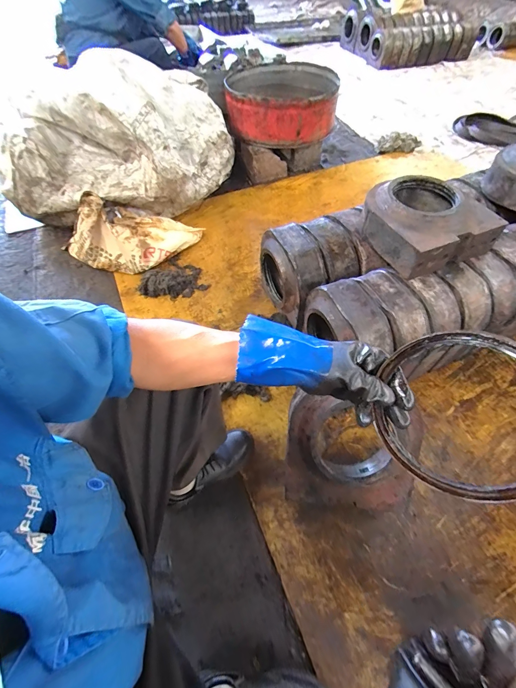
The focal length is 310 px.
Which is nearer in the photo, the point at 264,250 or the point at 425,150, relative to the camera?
the point at 264,250

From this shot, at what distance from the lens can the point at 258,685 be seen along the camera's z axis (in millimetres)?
566

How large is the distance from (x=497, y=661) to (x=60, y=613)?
0.332m

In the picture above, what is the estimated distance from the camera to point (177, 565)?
718 millimetres

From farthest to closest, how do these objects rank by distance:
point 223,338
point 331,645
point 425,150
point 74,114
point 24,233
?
point 425,150
point 24,233
point 74,114
point 331,645
point 223,338

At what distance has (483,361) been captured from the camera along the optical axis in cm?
102.7

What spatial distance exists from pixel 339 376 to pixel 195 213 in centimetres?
143.6

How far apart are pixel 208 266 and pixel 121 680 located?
1227 millimetres

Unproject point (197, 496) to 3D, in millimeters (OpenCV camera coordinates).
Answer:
(-157, 394, 814)

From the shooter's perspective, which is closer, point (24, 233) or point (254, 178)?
point (24, 233)

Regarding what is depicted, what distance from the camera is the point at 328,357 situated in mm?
396

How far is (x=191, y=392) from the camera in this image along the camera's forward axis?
488mm

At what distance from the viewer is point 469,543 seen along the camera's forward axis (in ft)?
2.412

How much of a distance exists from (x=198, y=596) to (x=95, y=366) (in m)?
0.624

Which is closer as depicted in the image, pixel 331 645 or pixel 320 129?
pixel 331 645

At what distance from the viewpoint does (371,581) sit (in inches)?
26.49

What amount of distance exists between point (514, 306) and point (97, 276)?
1.454 m

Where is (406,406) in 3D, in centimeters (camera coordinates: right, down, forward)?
(18.6, 7.8, 39.0)

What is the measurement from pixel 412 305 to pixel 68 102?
4.783 feet

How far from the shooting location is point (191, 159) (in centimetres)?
140.3

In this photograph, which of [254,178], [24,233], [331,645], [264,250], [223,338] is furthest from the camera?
[254,178]

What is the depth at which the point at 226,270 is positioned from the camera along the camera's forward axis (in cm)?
130.6

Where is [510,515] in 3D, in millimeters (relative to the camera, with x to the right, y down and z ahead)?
(618, 418, 762)
